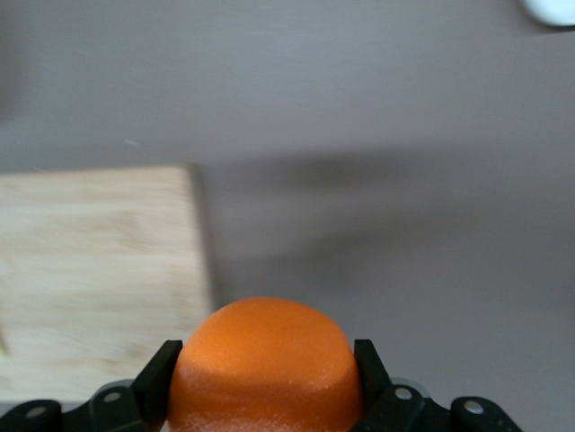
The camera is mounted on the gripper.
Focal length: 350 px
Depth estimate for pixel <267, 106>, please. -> 0.268 m
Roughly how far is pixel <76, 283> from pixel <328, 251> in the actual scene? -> 0.229 m
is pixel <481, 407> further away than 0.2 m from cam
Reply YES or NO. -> NO
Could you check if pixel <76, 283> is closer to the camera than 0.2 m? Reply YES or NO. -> NO
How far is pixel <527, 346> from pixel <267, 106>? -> 0.314 m
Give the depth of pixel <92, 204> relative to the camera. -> 0.289 m
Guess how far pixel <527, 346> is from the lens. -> 0.316 m
